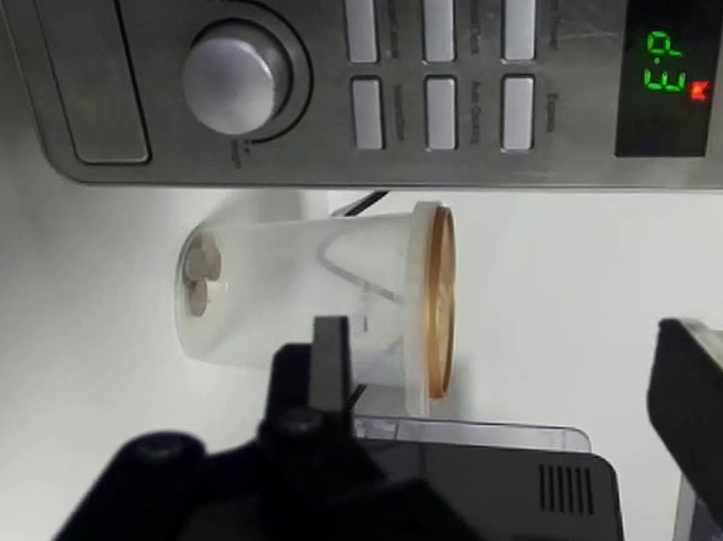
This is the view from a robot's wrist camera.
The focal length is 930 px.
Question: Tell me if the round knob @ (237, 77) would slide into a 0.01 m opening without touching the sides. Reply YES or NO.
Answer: NO.

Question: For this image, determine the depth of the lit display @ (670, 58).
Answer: 24 cm.

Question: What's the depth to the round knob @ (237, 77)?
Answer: 27 cm.

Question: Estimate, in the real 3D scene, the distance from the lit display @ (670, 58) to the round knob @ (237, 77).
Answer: 12 cm.

